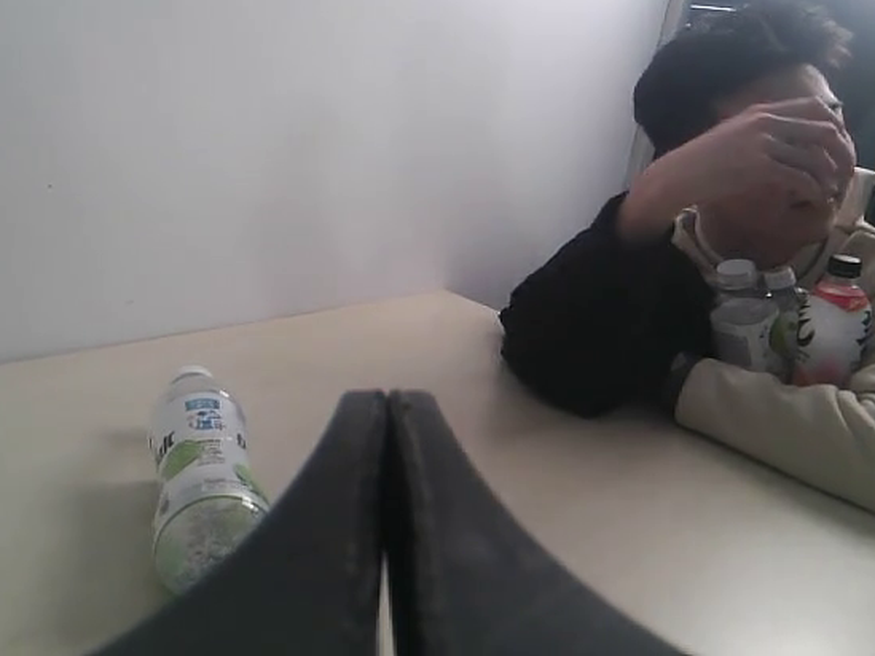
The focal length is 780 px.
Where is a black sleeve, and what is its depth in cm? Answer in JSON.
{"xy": [600, 322], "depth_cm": 77.1}
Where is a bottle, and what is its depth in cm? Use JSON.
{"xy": [214, 503], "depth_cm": 45.3}
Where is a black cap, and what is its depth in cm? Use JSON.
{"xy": [843, 266], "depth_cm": 78.9}
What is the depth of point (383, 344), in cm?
93.9
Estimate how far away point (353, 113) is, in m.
0.946
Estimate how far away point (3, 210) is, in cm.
69.8
